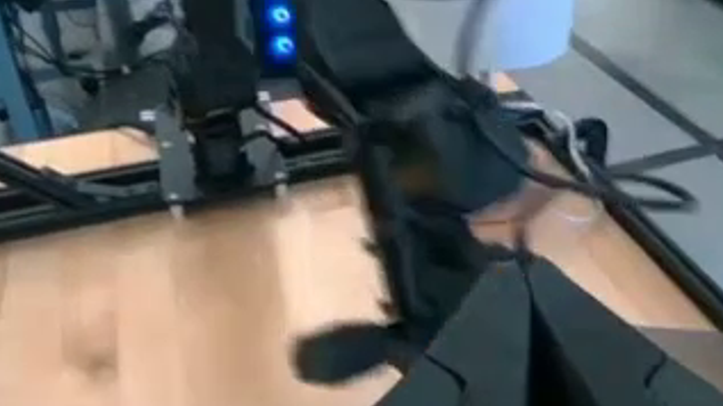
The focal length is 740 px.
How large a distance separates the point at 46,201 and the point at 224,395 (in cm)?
31.5

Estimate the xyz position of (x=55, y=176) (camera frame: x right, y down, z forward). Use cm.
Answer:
(-29.4, -2.7, 76.4)

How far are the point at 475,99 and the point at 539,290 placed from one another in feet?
1.08

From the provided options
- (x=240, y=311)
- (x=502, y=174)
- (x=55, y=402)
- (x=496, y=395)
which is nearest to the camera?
(x=496, y=395)

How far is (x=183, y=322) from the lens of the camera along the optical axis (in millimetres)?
665

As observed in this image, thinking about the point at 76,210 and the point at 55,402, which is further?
the point at 76,210

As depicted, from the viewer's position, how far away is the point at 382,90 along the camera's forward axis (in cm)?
44.9

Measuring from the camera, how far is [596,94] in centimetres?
274.7

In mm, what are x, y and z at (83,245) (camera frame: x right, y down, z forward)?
(-267, 39, 761)

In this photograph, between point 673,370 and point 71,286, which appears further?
point 71,286

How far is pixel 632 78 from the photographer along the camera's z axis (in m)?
2.83

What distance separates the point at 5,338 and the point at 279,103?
16.88 inches

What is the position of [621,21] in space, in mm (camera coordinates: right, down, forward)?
(1226, -855, 3309)

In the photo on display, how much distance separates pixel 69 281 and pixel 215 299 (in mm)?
142

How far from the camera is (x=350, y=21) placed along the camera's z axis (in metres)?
0.46

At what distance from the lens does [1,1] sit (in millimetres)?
1948

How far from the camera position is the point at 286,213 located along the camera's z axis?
0.78 m

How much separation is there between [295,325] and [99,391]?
0.517 ft

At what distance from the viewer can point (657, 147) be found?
2.41 meters

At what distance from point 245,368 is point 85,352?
13.6 centimetres

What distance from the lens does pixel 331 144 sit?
2.810ft

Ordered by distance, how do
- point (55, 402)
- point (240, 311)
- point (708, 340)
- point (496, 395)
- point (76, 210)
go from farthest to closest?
point (76, 210) → point (240, 311) → point (55, 402) → point (708, 340) → point (496, 395)
